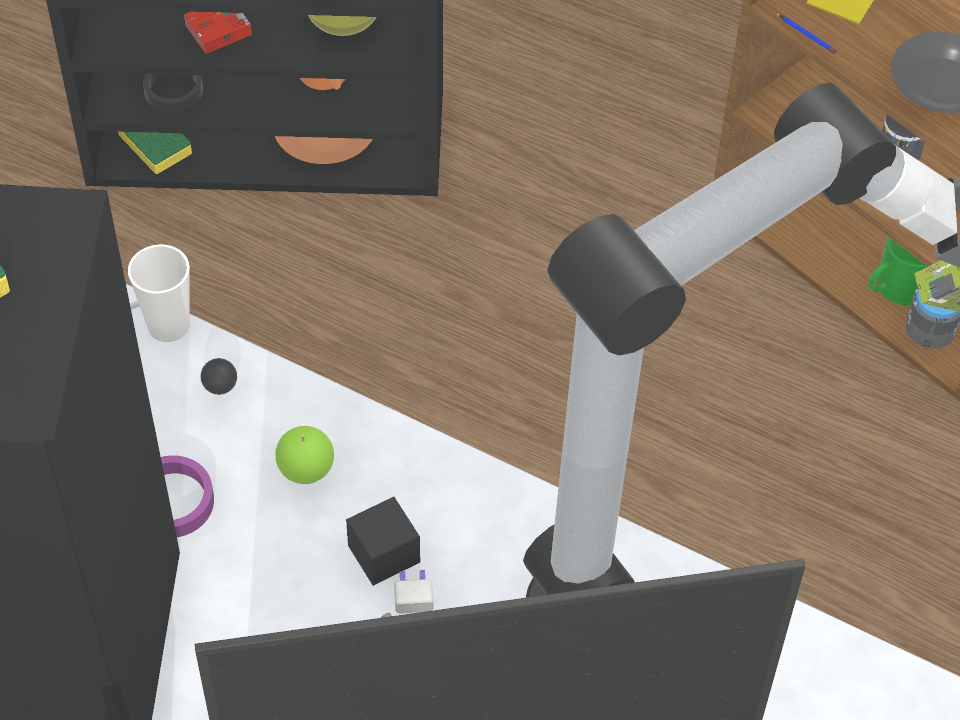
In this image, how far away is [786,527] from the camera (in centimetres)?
325.1

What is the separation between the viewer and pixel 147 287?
100.97 inches

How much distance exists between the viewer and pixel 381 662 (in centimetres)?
195.5

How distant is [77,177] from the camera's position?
11.867 ft

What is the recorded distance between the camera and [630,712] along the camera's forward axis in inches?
83.88

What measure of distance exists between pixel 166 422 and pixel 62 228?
675 mm

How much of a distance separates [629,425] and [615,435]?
19 millimetres

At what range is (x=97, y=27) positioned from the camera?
11.172ft

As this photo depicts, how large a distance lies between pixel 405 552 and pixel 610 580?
0.252m

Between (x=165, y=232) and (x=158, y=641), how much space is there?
1.350m

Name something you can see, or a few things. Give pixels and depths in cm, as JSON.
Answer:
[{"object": "ball", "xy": [218, 376], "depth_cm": 251.1}, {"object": "plug", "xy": [413, 594], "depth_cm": 236.7}]

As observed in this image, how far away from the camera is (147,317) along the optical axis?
2.547m

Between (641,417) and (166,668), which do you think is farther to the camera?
(641,417)

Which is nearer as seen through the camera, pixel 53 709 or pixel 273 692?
pixel 273 692

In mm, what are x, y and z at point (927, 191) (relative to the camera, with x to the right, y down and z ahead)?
(457, -172, 2211)

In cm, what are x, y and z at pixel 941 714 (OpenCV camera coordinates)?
(49.5, 38.0, 232.2)

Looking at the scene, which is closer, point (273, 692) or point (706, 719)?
point (273, 692)

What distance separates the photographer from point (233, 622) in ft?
7.786
